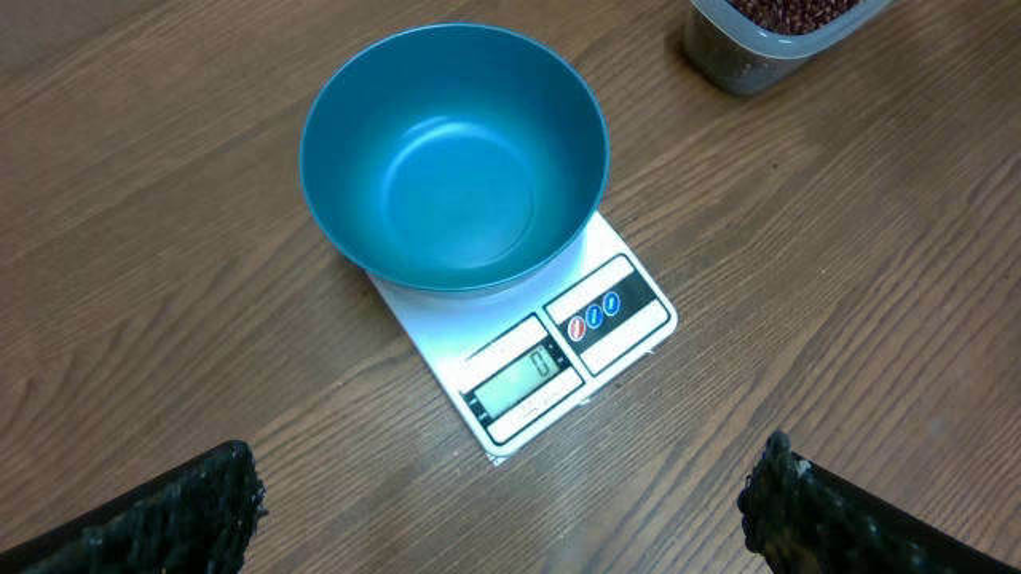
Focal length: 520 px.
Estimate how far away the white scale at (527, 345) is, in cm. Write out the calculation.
Actual size ≈ 15.1 cm
Opposite edges: (434, 371), (625, 244)
Size in pixels = √((625 − 434)² + (371 − 244)²) = 229 px
Distance = focal length × actual size ÷ size in pixels = 520 × 15.1 ÷ 229 = 34.3 cm
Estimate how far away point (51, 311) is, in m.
0.35
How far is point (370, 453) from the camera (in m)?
0.32
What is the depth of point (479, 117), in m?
0.35
